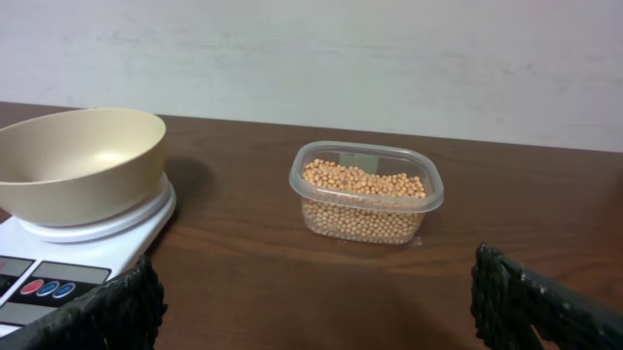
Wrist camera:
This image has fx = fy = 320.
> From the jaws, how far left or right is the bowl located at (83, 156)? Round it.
27 cm to the left
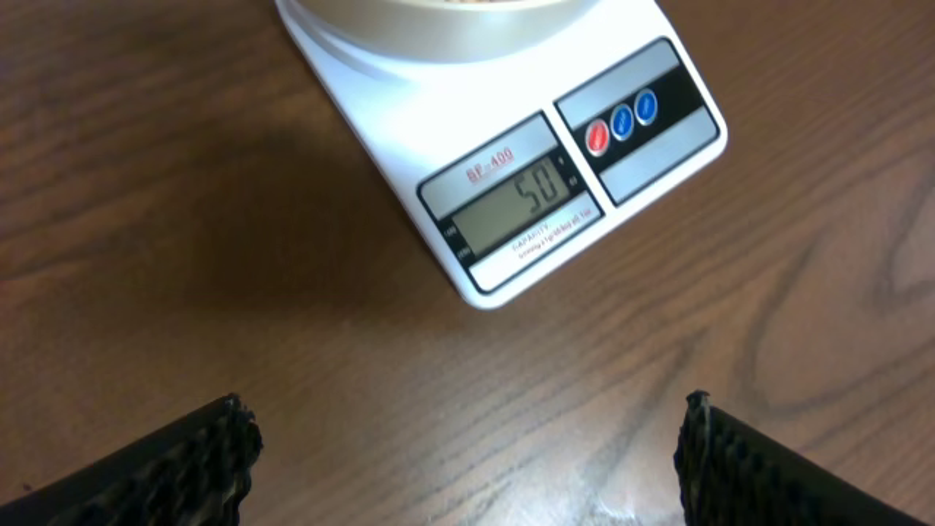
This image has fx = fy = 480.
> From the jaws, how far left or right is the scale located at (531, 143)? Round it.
3 cm to the right
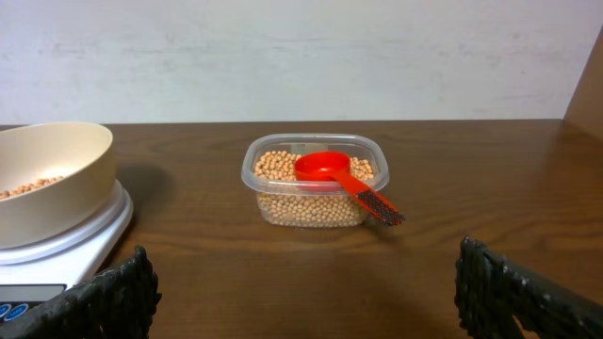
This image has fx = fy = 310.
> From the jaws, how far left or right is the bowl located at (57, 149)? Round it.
29 cm to the left
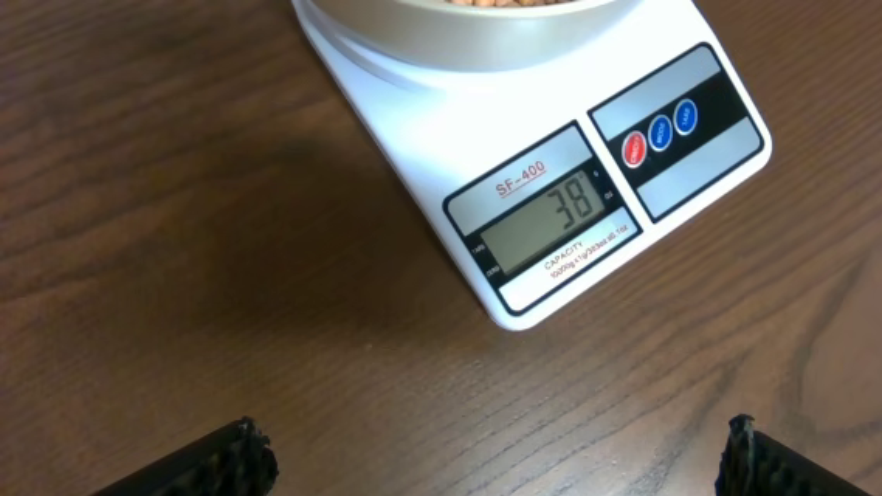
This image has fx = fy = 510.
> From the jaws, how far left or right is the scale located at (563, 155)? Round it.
3 cm to the right
